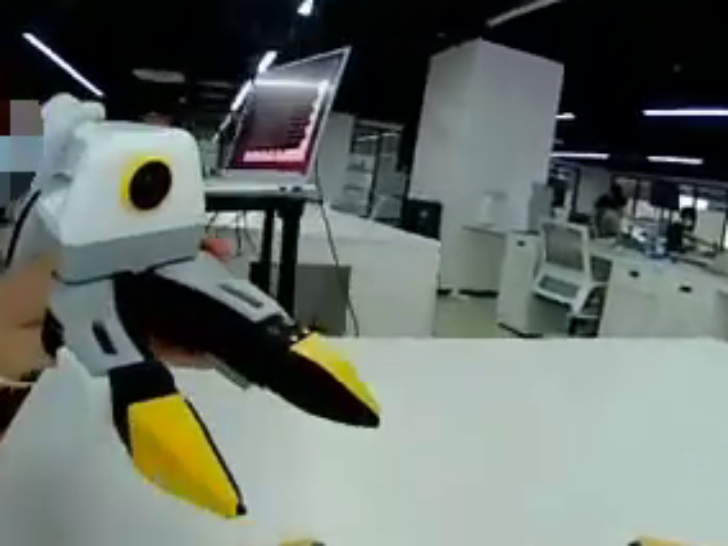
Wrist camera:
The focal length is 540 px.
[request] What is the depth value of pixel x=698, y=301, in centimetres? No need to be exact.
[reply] 248 centimetres.
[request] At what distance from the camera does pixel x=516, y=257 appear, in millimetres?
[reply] 4026 millimetres.
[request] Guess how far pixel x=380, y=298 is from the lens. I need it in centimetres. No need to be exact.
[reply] 228 centimetres.
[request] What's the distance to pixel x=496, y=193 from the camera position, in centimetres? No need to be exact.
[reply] 505 centimetres.
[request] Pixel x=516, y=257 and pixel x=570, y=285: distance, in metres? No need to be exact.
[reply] 0.76 metres.
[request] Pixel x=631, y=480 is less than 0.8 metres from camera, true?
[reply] Yes.
